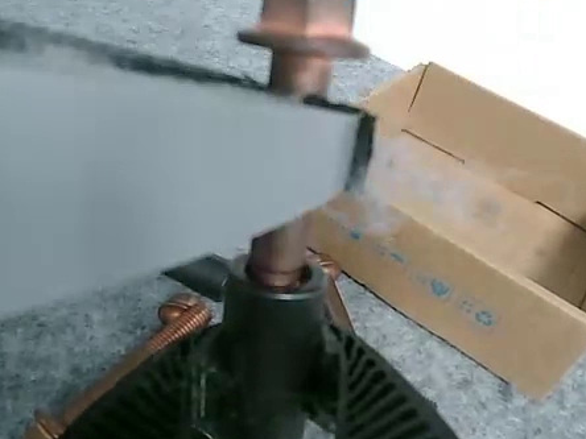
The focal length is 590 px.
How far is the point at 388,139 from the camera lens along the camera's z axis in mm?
386

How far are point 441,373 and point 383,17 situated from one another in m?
0.313

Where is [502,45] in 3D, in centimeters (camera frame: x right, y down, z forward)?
(15.2, -12.6, 43.2)

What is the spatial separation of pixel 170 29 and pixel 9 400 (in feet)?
1.016

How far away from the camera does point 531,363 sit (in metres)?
0.244

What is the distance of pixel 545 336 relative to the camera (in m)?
0.234

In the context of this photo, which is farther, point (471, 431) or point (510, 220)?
point (510, 220)

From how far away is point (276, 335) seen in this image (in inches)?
4.26

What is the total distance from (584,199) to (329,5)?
299 millimetres

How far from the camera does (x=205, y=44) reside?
17.17 inches

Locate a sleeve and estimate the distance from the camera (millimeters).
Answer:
(263, 360), 110 millimeters

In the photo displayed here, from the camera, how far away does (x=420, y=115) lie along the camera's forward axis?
38.7cm

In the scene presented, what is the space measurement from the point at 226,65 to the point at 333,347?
0.334 m

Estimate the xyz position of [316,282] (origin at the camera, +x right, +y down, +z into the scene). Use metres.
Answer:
(0.004, 0.012, 0.111)

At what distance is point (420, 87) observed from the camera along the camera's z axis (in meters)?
0.378

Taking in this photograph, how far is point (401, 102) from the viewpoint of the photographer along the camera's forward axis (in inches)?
14.59

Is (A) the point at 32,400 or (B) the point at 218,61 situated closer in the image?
(A) the point at 32,400

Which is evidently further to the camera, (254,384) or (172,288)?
(172,288)
